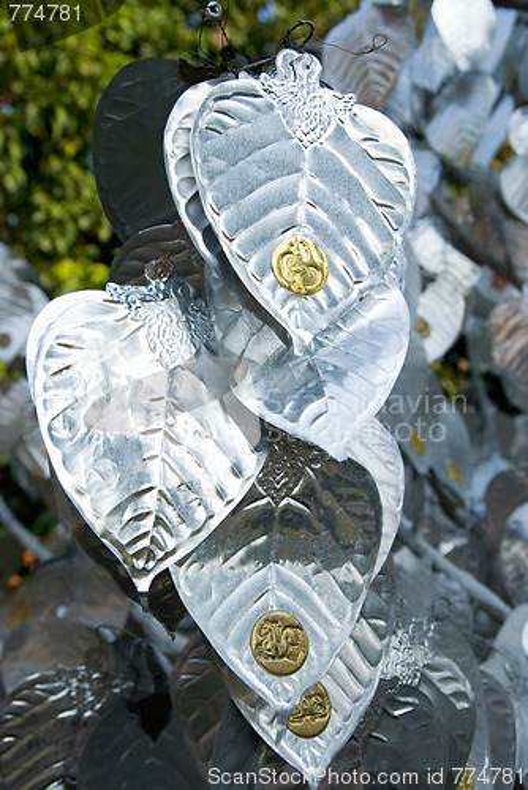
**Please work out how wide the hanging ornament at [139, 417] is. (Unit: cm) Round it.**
7 cm

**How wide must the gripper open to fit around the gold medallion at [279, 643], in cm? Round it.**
2 cm

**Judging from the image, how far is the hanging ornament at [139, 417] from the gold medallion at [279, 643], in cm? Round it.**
10 cm

